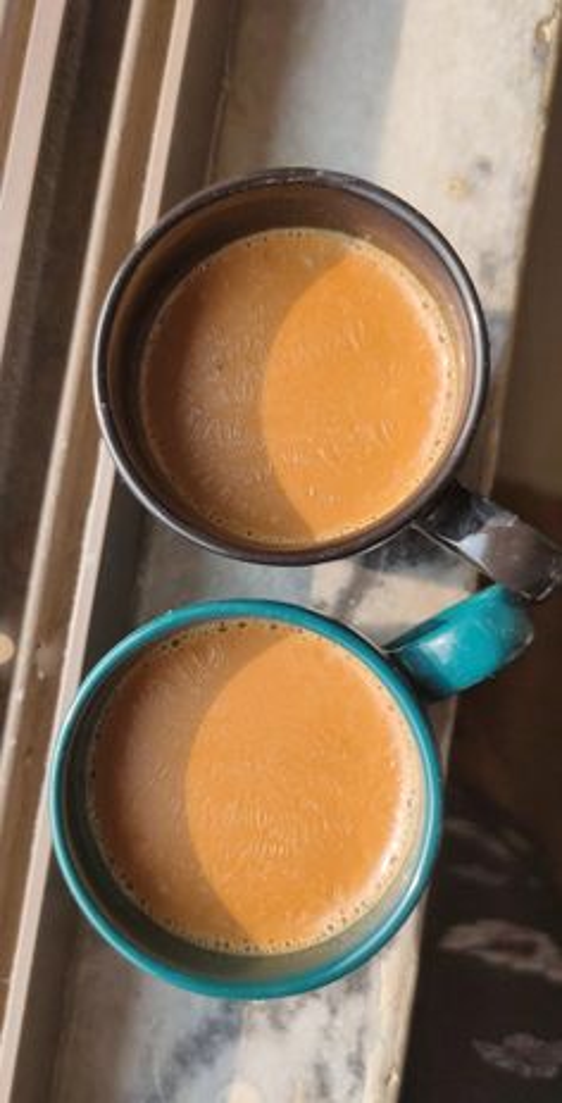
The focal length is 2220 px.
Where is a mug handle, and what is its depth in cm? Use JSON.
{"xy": [465, 642], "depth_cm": 44.4}
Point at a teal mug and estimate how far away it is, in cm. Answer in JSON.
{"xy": [408, 687], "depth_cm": 44.9}
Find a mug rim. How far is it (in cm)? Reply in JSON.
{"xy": [415, 732], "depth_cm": 45.1}
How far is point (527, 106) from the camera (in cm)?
48.6
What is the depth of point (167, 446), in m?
0.467
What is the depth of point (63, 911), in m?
0.476
